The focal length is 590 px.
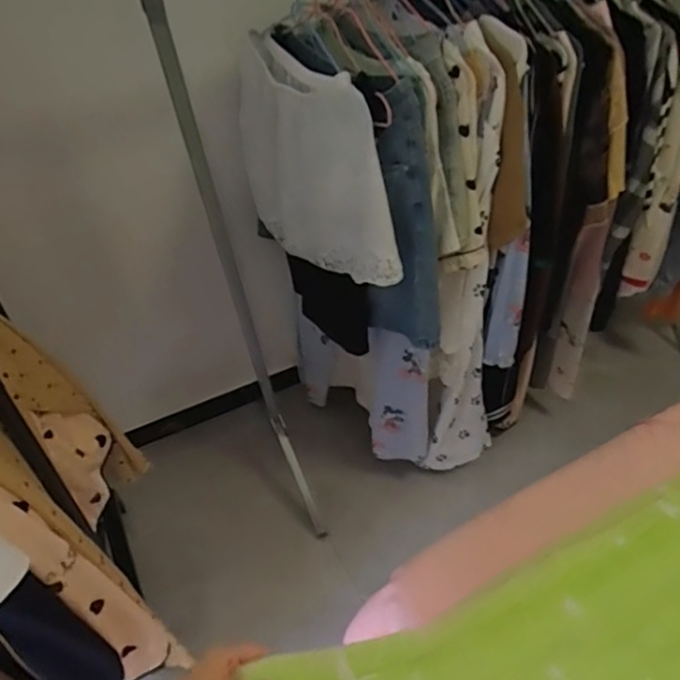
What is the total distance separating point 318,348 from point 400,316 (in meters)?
0.555

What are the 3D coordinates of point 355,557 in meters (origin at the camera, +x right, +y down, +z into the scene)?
(0.040, 0.567, 1.536)

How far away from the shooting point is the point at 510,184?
1048 mm

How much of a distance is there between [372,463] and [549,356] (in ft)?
1.835

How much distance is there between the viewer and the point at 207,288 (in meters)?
1.886

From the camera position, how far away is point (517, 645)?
2.281 feet

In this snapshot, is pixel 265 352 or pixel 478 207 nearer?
pixel 478 207

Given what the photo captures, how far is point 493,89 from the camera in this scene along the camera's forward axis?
942 mm

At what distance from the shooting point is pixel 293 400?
1795 mm

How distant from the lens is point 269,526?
154.4cm

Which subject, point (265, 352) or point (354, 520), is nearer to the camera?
point (354, 520)

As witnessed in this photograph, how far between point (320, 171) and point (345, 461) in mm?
948

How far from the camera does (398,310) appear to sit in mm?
1132

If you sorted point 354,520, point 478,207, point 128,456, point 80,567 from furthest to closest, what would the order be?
point 354,520 → point 128,456 → point 478,207 → point 80,567

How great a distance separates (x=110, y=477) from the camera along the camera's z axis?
1272mm

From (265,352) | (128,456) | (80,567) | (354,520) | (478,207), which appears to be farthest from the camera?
(265,352)

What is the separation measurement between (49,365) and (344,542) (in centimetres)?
90.2

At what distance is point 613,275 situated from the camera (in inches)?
54.45

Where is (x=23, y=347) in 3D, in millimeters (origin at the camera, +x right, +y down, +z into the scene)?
(-512, 11, 955)

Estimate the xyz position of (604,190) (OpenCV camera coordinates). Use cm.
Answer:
(51.5, -29.1, 114.7)

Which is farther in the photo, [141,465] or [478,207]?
[141,465]

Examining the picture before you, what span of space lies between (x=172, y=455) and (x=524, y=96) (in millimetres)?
1301

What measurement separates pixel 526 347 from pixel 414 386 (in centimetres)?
27.5
